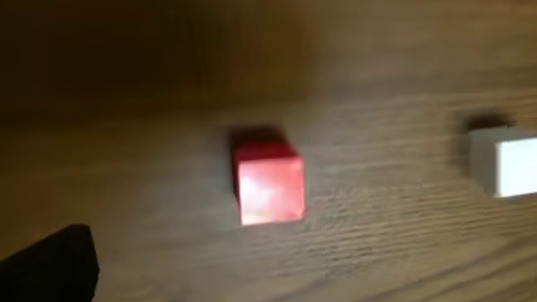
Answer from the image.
Operator: Is my end effector aligned on the red cube located at (269, 178) inside 3 cm?
Robot: no
Operator: Still short of the red cube located at (269, 178) after the jaws advance 20 cm straight ahead?
Robot: no
